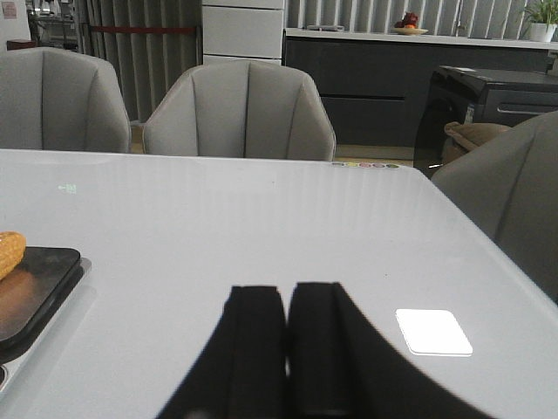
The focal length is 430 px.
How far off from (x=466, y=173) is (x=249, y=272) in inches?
19.54

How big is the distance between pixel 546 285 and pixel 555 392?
17.38 inches

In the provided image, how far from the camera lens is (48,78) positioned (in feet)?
3.73

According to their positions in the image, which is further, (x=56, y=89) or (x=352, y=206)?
(x=56, y=89)

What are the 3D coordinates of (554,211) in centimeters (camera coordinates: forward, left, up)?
(72.6, -46.5, -2.1)

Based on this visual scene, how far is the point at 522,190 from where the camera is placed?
764mm

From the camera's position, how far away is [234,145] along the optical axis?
118.2 cm

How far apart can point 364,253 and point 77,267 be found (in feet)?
1.08

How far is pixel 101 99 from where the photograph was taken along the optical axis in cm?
108.5

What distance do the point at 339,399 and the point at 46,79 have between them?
127.4cm

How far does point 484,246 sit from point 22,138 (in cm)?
112.3

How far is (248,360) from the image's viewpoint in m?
0.09

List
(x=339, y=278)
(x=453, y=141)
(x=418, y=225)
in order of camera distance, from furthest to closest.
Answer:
1. (x=453, y=141)
2. (x=418, y=225)
3. (x=339, y=278)

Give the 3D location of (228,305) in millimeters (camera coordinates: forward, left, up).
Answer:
(112, 12, -27)

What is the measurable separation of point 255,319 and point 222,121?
1.10 meters

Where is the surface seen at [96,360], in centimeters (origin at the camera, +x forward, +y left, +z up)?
(35.6, 14.8, -13.3)

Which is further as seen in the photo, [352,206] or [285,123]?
[285,123]

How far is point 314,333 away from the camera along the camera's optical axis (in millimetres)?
100

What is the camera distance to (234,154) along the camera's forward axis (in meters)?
1.19

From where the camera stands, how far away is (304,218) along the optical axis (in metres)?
0.63

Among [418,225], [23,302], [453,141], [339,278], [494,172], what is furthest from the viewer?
[453,141]

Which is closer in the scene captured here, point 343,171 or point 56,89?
point 343,171

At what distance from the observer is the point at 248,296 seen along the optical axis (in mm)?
114
